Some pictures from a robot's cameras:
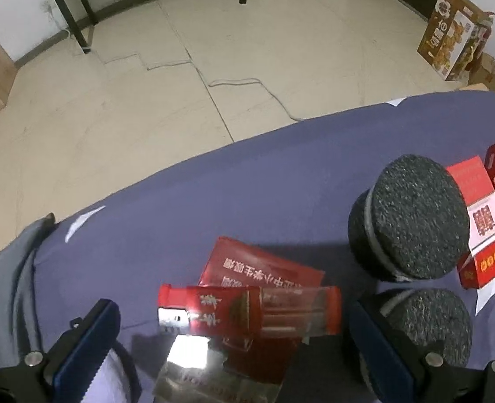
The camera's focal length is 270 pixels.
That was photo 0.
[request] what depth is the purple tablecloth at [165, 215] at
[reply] 7.0 in, roughly.
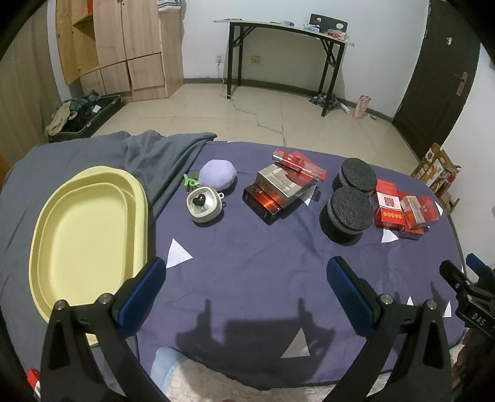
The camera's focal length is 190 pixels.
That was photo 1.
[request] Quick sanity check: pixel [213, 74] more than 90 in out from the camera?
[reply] No
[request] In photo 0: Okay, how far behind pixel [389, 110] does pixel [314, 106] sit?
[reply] 24.2 in farther.
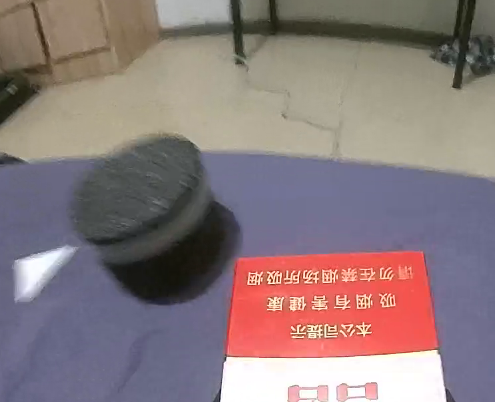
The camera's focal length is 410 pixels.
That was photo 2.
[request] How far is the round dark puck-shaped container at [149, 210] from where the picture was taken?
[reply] 7.0 in.
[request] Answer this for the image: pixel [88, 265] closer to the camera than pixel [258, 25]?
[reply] Yes
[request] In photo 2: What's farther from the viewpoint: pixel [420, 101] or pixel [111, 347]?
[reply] It would be pixel [420, 101].
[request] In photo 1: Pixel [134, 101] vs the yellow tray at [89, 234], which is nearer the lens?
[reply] Looks like the yellow tray at [89, 234].
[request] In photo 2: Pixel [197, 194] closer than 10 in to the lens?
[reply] Yes
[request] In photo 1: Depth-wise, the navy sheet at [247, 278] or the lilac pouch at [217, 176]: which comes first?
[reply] The navy sheet, I think.
